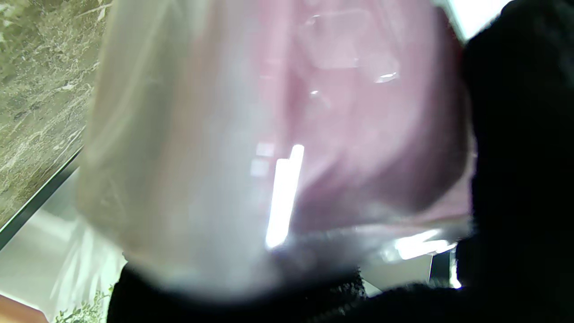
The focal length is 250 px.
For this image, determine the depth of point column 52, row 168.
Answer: 39.1 cm.
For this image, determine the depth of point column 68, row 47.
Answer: 23.1 cm.
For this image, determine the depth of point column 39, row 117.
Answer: 26.7 cm.
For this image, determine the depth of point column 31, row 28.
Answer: 18.1 cm.
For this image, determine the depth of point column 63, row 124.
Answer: 32.1 cm.
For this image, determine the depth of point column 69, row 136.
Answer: 36.7 cm.
